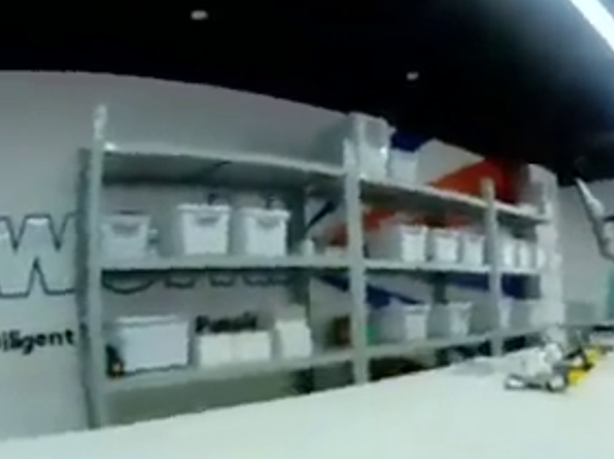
Operator: I want to know how far pixel (127, 110) is from the camera. Use m.
Robot: Around 2.77 m.
Operator: dist pixel (29, 324) to pixel (475, 379)? Use m.
Robot: Looks like 2.24 m.
Operator: Tell me if pixel (418, 197) is beyond 5 m from the camera. True or false?
Robot: false
Operator: what is distance of pixel (492, 368) to the camera
Use m.
Robot: 1.34 m or so.
Operator: nearer the camera? pixel (584, 234) or pixel (29, 324)
Robot: Pretty sure it's pixel (29, 324).
Operator: distance from camera to pixel (1, 71)? Use m.
Robot: Looks like 2.31 m.
Operator: distance camera pixel (475, 379)
Use m.
Robot: I'd say 1.26 m.
